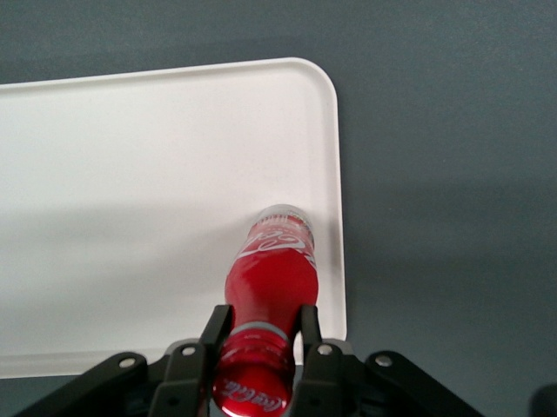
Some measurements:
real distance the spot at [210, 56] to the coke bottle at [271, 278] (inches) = 7.2
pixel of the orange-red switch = not found
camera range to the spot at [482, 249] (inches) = 11.4
